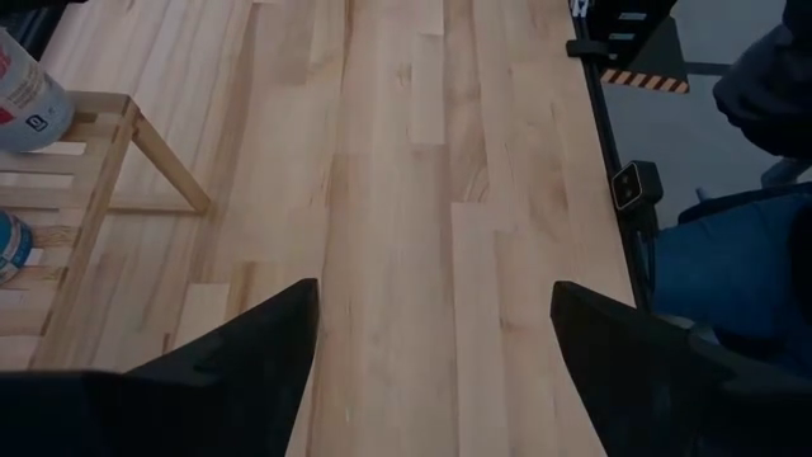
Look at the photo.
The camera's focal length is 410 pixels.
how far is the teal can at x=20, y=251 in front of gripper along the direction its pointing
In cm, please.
12.7 cm
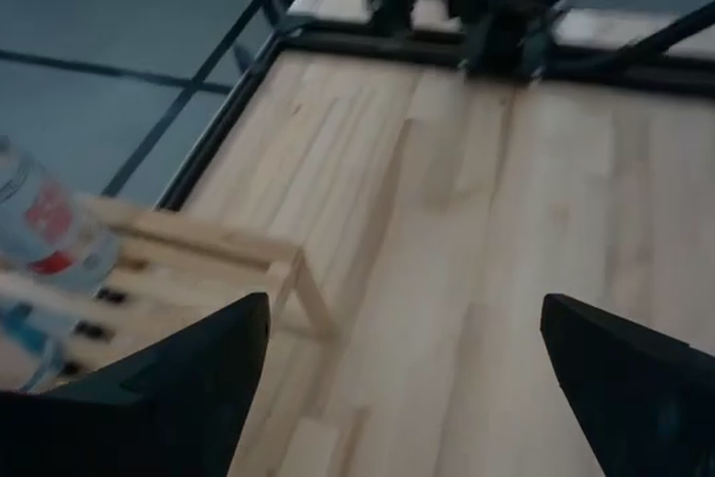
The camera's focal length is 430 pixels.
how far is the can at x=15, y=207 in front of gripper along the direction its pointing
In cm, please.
13.6 cm
